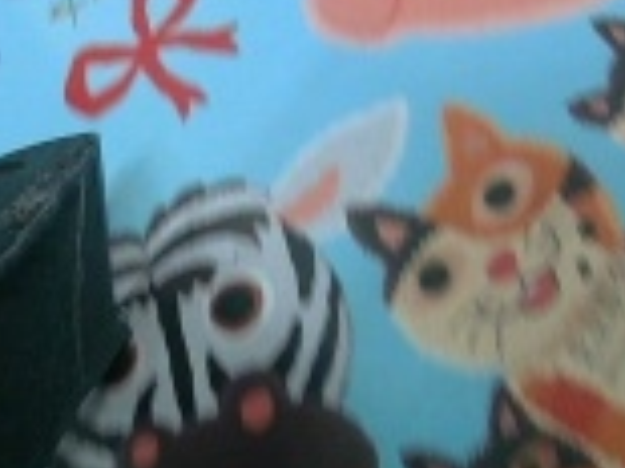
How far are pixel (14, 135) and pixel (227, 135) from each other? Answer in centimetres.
about 3.5 centimetres
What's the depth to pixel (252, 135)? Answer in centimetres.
about 9.9 centimetres
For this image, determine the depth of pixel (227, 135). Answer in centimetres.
about 10.0 centimetres
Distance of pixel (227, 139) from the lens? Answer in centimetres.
about 10.0 centimetres
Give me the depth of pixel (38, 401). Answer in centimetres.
about 8.1 centimetres
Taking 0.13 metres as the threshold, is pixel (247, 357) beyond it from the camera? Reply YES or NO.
NO
